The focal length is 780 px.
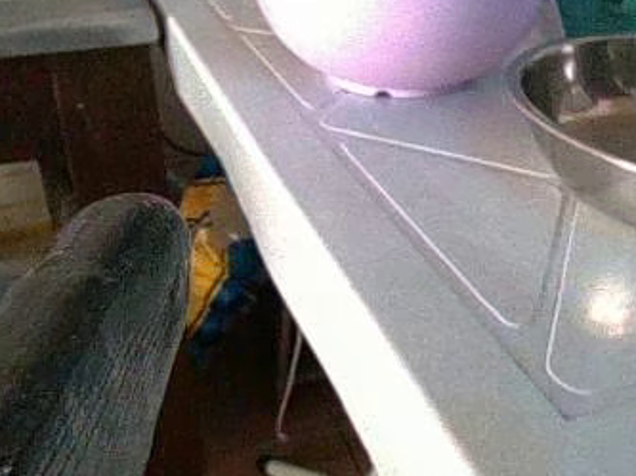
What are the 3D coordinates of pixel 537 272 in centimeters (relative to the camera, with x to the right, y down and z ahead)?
(6.2, 1.0, 21.2)

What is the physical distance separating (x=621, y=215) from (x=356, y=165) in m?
0.095

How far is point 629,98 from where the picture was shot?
0.295m

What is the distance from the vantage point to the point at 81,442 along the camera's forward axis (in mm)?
69

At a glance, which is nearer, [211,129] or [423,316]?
[423,316]

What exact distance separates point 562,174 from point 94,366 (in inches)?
7.95

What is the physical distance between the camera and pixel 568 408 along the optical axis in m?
0.165

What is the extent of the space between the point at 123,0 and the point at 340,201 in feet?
0.977

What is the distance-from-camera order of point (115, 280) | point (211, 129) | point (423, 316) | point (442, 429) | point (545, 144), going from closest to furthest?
point (115, 280), point (442, 429), point (423, 316), point (545, 144), point (211, 129)

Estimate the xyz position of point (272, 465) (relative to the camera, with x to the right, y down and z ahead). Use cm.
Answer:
(-5.6, 28.7, 100.1)

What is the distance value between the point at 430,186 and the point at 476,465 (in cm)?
12.4

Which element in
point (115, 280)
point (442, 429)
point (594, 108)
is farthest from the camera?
point (594, 108)

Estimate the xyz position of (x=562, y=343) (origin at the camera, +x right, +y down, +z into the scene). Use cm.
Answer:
(6.0, 2.6, 18.5)

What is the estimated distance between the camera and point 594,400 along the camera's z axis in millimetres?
167

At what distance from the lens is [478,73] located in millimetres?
316

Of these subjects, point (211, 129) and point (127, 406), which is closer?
point (127, 406)

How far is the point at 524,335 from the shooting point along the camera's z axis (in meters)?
0.187

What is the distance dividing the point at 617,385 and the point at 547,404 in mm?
19

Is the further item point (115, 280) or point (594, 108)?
point (594, 108)

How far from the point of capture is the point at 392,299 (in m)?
0.204

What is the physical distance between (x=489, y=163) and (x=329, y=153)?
0.059 meters

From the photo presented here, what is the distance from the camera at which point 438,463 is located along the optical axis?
16.2 centimetres

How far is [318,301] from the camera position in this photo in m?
0.235
